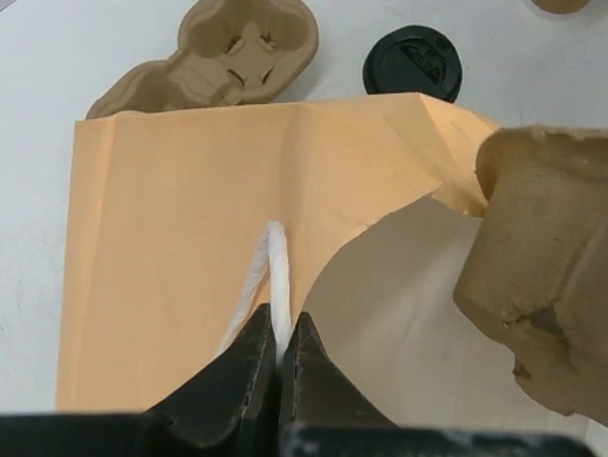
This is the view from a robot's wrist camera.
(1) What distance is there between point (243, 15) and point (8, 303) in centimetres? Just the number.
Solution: 32.5
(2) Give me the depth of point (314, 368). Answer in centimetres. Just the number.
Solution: 9.7
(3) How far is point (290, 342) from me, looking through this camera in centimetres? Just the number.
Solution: 11.4
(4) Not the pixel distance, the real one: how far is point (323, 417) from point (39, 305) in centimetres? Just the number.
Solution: 44.9
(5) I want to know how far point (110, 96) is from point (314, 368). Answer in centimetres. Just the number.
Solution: 39.8
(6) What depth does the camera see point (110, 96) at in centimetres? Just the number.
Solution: 43.9
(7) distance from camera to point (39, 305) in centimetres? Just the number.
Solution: 45.8
